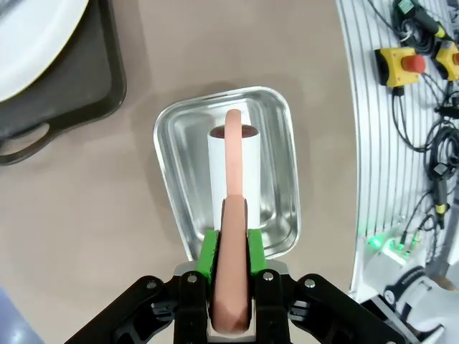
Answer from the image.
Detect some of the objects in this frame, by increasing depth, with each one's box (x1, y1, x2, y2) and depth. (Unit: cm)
- white cylinder: [208, 125, 260, 230]; 20.1 cm
- black tray: [0, 0, 126, 166]; 23.7 cm
- metal tray: [153, 87, 301, 260]; 27.5 cm

